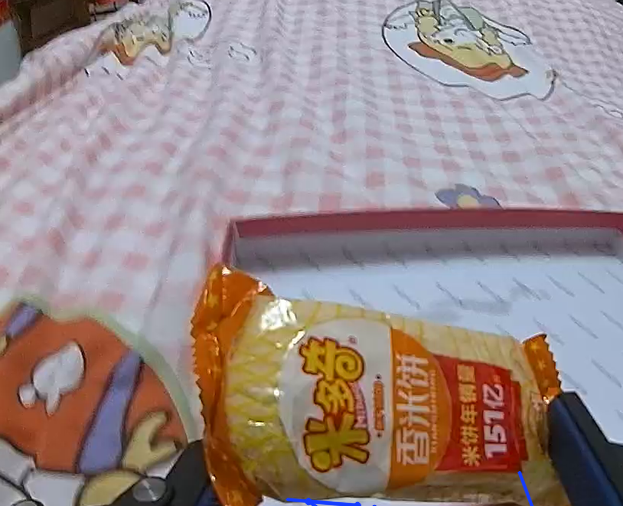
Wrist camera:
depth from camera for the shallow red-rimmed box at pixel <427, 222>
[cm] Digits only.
28.7
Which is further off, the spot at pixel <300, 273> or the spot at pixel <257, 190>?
spot at pixel <257, 190>
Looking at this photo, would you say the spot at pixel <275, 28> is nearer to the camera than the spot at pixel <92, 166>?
No.
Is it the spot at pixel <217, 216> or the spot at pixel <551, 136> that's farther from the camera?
spot at pixel <551, 136>
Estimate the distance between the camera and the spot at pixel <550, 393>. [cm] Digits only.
10.1
